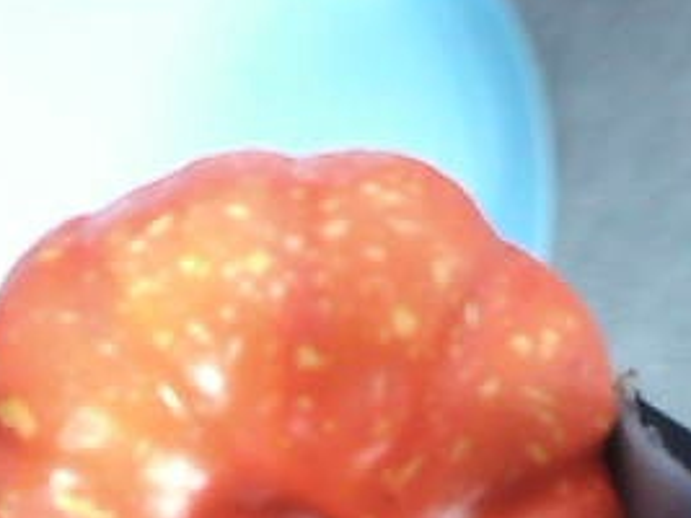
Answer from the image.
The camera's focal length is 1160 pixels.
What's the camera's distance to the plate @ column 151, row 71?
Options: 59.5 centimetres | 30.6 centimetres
30.6 centimetres

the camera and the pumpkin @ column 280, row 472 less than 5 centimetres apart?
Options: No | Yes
No

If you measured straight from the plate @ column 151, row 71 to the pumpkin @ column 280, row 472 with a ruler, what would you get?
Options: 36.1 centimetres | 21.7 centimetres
21.7 centimetres

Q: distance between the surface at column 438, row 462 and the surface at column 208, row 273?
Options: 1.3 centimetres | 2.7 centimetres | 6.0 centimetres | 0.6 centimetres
2.7 centimetres

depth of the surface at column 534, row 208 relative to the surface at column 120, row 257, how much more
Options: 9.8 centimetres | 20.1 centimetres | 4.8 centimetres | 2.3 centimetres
20.1 centimetres

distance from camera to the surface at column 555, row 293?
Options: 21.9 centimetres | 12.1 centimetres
12.1 centimetres

